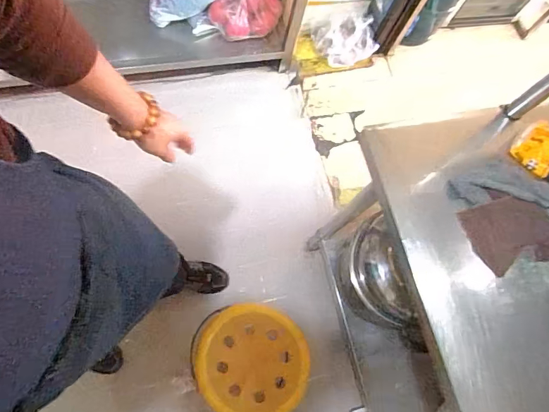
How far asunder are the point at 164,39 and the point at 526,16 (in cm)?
178.7

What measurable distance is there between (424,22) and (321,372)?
155.7cm

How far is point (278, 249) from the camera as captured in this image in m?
1.55

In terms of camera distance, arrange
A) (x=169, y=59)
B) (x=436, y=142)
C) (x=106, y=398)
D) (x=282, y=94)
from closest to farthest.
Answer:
(x=436, y=142) < (x=106, y=398) < (x=169, y=59) < (x=282, y=94)

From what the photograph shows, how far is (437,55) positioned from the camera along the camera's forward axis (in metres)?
2.15

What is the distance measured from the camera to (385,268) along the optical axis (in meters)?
1.15

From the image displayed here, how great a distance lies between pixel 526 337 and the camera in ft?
3.16

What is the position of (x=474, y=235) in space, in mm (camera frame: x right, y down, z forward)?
(376, 57, 780)

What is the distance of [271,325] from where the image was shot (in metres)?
1.03

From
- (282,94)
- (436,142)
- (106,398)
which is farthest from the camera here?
(282,94)

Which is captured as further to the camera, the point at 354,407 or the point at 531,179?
the point at 354,407

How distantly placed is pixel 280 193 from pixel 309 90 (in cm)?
52.7

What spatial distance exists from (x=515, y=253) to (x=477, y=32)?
5.834 ft

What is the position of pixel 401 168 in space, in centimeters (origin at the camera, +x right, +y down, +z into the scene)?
(32.0, -9.6, 103.4)

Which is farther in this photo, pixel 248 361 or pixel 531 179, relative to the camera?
pixel 248 361

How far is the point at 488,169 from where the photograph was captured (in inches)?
31.64

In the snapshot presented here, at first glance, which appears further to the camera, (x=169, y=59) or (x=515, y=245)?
(x=169, y=59)

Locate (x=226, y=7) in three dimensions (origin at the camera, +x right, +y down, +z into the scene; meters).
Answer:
(-0.195, -0.799, 1.578)

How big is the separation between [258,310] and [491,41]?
1.95 m

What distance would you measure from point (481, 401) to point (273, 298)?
2.309 feet

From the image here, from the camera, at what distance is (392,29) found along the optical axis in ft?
5.79

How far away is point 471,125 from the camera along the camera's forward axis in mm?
930

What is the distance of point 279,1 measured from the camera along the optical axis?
5.185 feet
